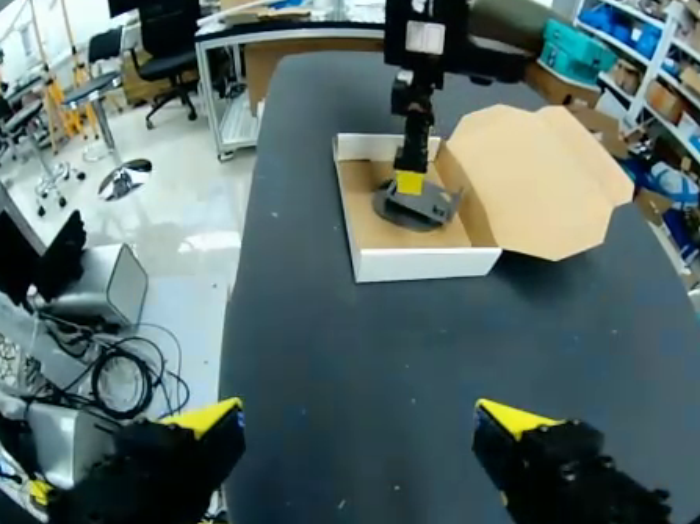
1. Between pixel x=367, y=299 and pixel x=246, y=491, which is nearer the lens? Answer in a sentence.
Pixel x=246, y=491 sits closer.
2. Determine whether pixel x=234, y=124 is positioned farther from the camera than pixel x=93, y=426. Return a boolean.
True
3. How far away from the viewer does pixel x=356, y=30 sit? Tell me briefly.
Approximately 45.8 in.
4. What depth does the camera see pixel x=382, y=194 at? Tell me briefly.
14.5 in, roughly.
5. how far away is pixel x=364, y=470 from the camera in this shot
Tell me briefly.
8.3 in or so.
6. Between pixel x=367, y=299 and pixel x=364, y=470, what's the distance? Tell me briefly.
About 6.0 in apart.
